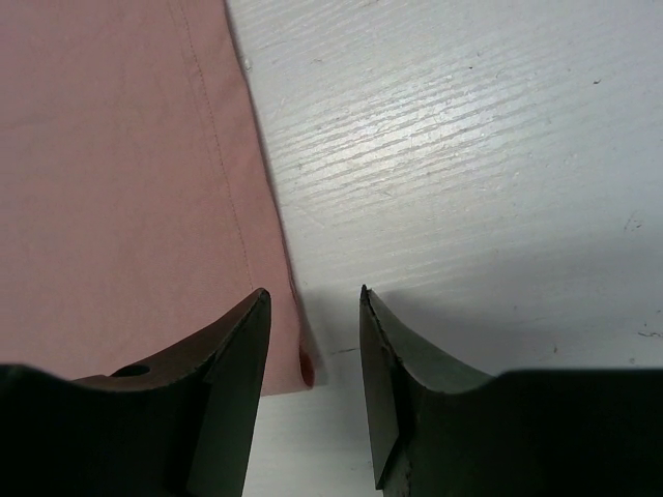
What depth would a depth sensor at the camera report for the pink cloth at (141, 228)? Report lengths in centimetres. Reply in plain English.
It's roughly 20 cm from the lens.
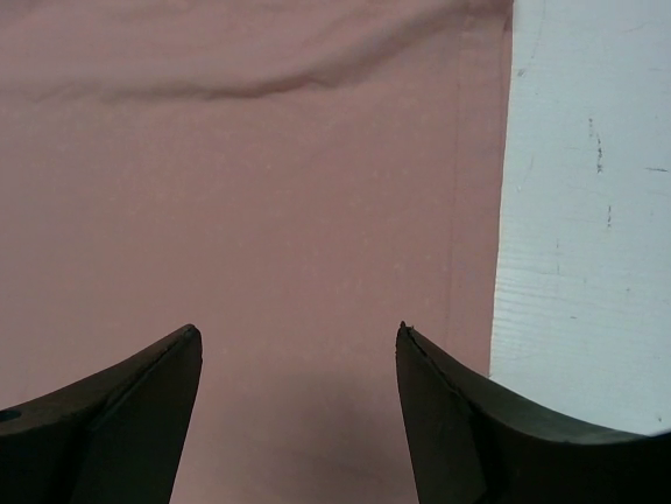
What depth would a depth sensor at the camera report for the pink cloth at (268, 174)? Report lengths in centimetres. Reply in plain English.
It's roughly 29 cm from the lens.
